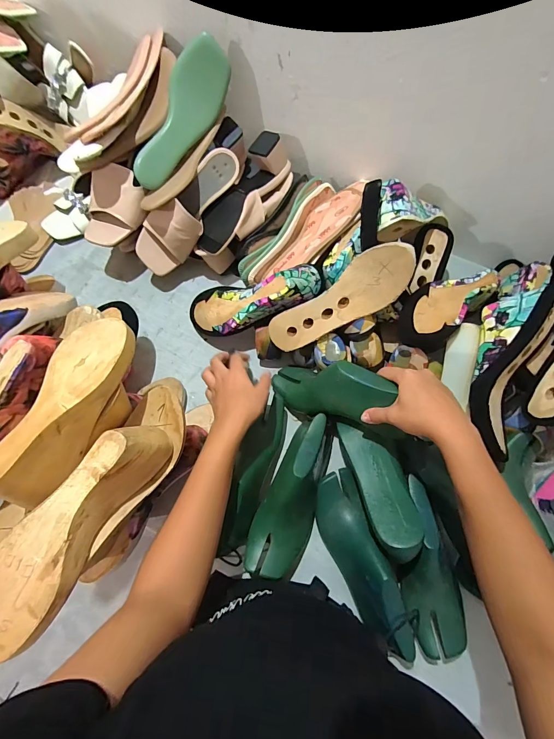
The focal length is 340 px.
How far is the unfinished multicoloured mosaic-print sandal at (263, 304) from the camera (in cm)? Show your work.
Edges: (190, 317), (323, 284)
True span ≈ 22.2 cm
Span in pixels = √((323 - 190)² + (317 - 284)²) = 137 px
Depth = focal length × true span / span in pixels = 340 × 22.2 / 137 = 55.1 cm
